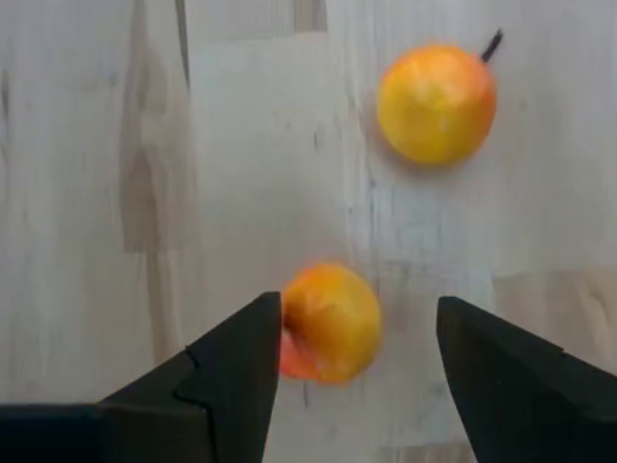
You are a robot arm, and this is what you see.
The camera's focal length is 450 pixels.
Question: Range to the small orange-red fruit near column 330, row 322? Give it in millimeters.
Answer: 109 millimeters, roughly.

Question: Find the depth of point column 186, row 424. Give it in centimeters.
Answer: Depth: 5.1 centimeters.

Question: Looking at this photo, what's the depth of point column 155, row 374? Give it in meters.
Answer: About 0.067 meters from the camera.

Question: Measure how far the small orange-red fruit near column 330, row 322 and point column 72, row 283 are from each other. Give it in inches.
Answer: roughly 3.1 inches

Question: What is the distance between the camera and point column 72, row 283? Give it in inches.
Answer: Depth: 5.2 inches.

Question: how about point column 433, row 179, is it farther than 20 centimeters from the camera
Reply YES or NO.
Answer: NO

